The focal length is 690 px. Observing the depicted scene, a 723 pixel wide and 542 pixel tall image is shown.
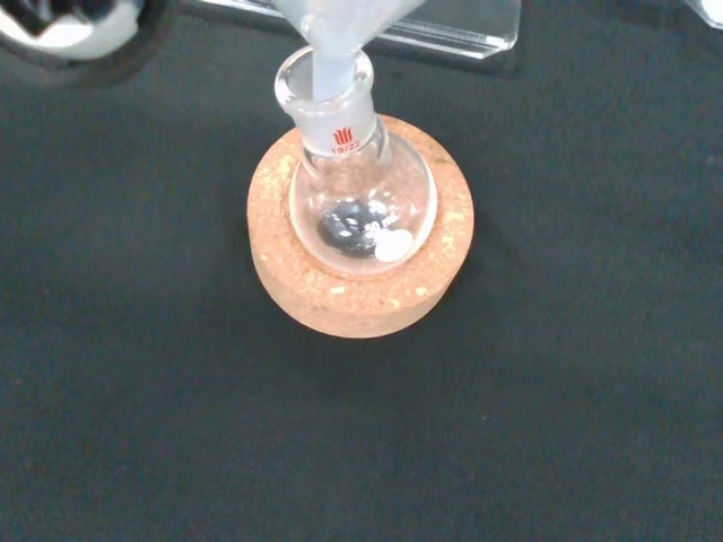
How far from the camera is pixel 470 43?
0.303 m

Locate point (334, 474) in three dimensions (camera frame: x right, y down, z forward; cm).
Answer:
(-1.0, 6.8, 23.0)

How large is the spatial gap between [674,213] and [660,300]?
0.040 metres

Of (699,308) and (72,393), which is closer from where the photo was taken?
(72,393)

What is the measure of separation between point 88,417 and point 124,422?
0.012 m

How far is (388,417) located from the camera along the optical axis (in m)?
0.239

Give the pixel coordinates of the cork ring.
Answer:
(351, 300)

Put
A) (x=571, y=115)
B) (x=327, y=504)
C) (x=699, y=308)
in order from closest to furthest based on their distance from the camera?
(x=327, y=504) < (x=699, y=308) < (x=571, y=115)

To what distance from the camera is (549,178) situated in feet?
0.927

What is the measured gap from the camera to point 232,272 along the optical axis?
253mm

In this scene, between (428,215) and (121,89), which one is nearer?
(428,215)

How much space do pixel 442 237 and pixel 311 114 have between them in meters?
0.076

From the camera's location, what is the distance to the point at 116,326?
0.241 metres

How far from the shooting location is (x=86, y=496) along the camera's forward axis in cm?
22.0

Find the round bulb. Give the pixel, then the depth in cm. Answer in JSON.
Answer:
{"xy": [362, 210], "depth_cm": 21.6}

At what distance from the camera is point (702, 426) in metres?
0.250

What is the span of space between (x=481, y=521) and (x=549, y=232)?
11.3 centimetres

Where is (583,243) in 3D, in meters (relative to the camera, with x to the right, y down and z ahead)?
(0.086, -0.011, 0.273)

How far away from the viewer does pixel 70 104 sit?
0.272 metres
